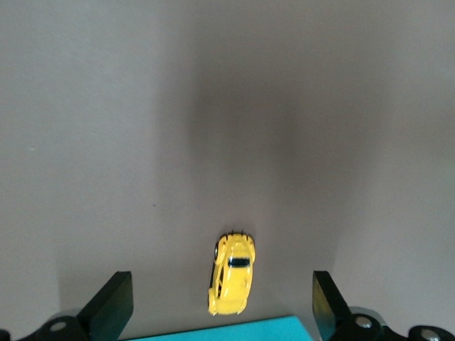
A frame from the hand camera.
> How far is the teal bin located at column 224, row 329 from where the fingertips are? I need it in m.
0.275
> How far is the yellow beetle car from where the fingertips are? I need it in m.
0.189
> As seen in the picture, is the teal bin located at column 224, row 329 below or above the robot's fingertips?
below
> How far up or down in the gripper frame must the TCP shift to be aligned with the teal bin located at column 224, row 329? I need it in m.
down 0.174
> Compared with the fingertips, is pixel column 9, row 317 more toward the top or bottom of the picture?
bottom
